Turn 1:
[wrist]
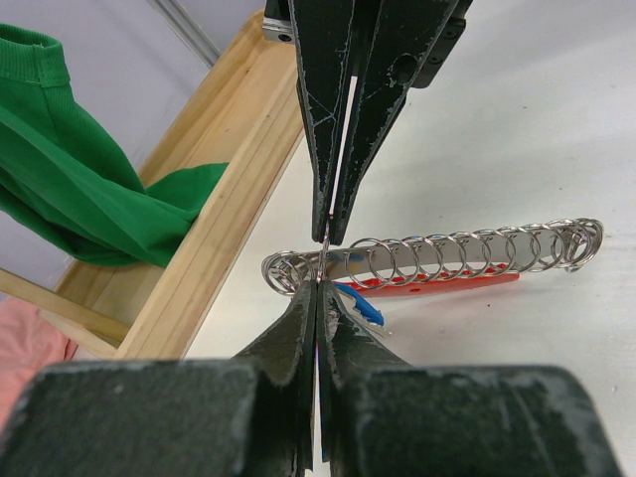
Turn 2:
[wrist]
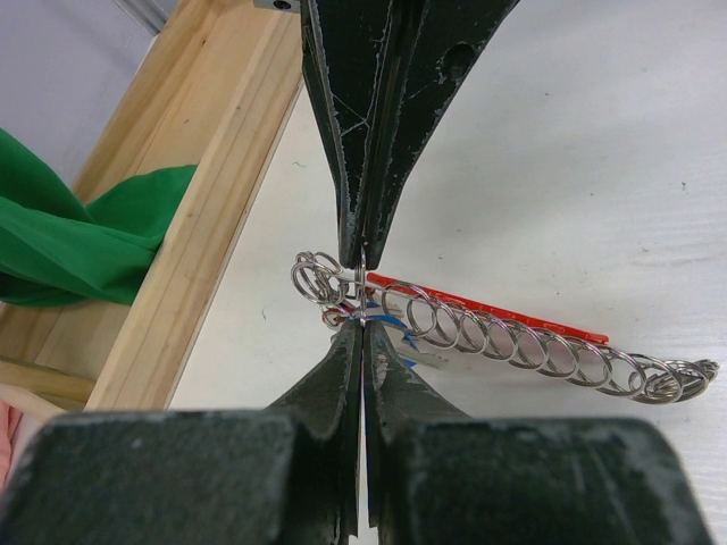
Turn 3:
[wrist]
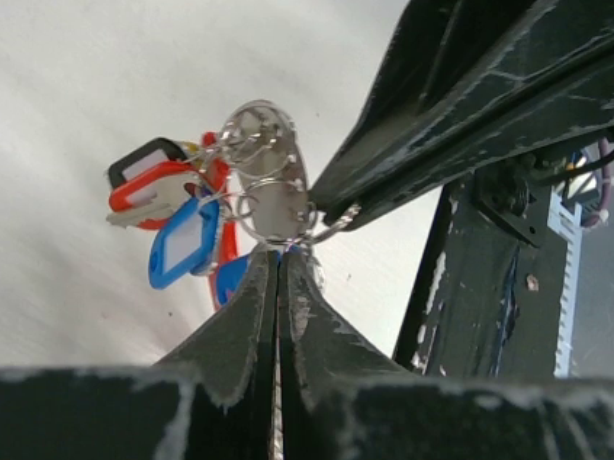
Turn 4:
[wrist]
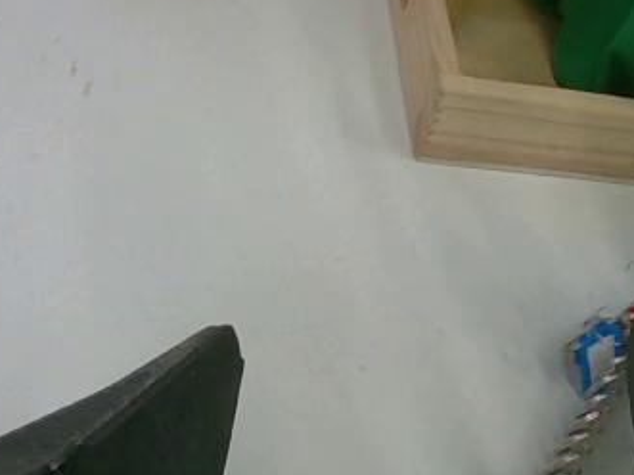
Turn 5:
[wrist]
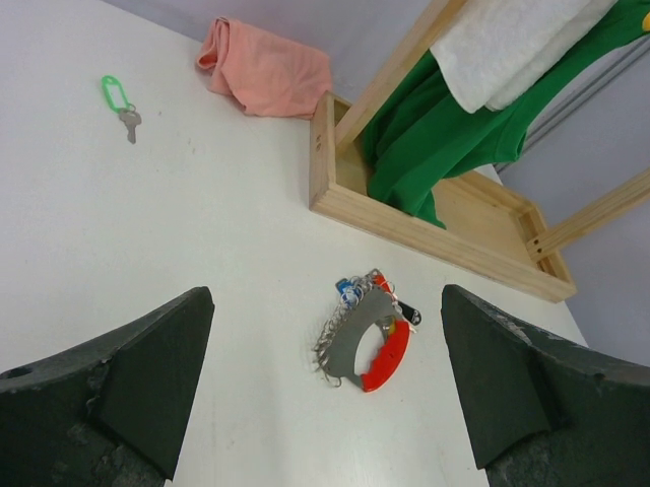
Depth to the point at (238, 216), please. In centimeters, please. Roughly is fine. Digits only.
48
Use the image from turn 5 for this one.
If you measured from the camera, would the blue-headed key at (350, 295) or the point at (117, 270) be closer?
point at (117, 270)
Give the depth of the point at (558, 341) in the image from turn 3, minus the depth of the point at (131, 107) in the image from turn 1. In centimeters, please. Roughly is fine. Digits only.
-27
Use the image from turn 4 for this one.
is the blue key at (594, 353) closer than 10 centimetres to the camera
no
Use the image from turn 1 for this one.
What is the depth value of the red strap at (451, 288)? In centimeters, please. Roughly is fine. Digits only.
24
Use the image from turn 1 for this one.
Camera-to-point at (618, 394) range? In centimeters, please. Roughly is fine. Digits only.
17
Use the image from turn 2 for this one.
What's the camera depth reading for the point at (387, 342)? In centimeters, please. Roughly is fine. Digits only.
12
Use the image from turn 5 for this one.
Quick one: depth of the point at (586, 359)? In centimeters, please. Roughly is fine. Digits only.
8
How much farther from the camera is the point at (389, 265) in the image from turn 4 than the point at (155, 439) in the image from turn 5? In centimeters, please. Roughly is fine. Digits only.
26
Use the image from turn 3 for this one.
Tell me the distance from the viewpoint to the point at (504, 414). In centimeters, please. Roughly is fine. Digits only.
3
